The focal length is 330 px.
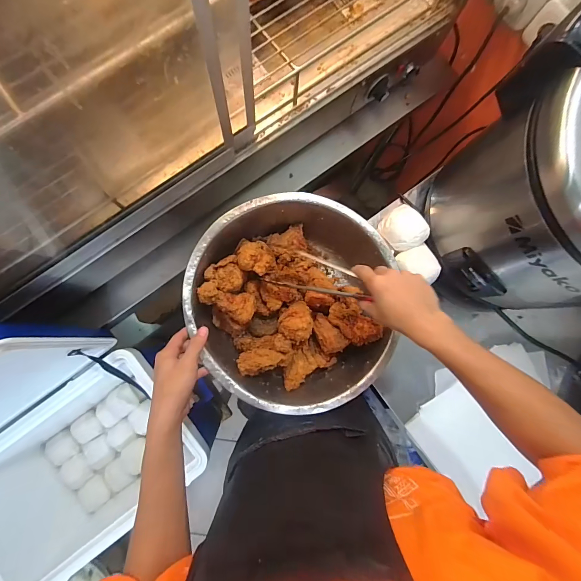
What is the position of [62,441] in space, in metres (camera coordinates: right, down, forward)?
(-0.639, 0.422, 0.912)

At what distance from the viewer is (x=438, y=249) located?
687 mm

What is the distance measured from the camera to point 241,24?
0.349 meters

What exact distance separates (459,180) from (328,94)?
0.292 meters

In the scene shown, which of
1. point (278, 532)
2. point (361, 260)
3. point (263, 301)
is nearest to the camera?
point (278, 532)

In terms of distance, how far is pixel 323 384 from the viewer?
2.014 feet

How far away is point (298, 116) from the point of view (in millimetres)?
601

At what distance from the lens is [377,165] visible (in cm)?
121.0

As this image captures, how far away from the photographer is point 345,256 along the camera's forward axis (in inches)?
42.67

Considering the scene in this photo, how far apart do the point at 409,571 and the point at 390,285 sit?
30.5 centimetres

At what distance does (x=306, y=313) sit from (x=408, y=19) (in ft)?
1.930

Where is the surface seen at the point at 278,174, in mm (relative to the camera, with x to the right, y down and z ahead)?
(-27, -262, 743)

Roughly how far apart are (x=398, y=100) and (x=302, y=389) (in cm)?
69.2

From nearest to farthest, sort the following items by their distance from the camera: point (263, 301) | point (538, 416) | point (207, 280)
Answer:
point (538, 416), point (207, 280), point (263, 301)

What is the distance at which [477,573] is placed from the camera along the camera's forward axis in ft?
0.675

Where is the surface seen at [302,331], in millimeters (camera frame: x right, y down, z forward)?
(21, 72, 576)

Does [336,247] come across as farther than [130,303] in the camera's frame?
Yes

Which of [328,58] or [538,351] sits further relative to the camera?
[538,351]

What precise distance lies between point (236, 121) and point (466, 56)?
2.117ft

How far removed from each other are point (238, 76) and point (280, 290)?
0.363 metres

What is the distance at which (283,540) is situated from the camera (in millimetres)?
274

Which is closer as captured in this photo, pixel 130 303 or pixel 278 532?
pixel 278 532

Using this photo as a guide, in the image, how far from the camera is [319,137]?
2.428 ft
